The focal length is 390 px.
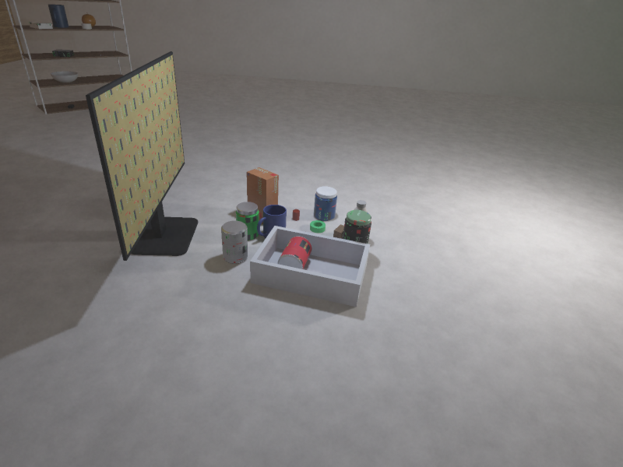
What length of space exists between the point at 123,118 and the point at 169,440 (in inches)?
26.79

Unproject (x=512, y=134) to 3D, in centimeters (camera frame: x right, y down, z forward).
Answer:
(131.4, -65.0, 255.3)

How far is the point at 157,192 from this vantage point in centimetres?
114.5

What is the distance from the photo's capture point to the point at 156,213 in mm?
1183

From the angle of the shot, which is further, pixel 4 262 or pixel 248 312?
pixel 4 262

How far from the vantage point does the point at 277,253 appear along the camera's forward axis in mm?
1214

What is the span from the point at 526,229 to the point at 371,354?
92.0cm

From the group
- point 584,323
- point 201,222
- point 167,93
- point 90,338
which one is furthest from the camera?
point 201,222

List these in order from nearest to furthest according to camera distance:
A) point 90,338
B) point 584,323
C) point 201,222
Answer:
point 90,338, point 584,323, point 201,222

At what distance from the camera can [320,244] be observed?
3.904 feet

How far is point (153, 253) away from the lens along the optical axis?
3.807 ft

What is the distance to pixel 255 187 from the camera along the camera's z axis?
4.300 ft

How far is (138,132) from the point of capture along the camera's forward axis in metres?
0.98

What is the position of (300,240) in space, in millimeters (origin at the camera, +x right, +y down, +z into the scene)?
(-31, 22, 1148)

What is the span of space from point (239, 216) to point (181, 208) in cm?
31.6

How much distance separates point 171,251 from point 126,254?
24.7 cm

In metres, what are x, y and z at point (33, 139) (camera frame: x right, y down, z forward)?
(-1.355, -0.457, 1.898)

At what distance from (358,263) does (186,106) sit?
1957 millimetres

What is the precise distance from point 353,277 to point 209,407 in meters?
0.54

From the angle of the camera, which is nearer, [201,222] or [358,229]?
[358,229]

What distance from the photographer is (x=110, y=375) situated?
31.69 inches

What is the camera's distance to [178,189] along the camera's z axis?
154.8 centimetres

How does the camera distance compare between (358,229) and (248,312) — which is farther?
(358,229)
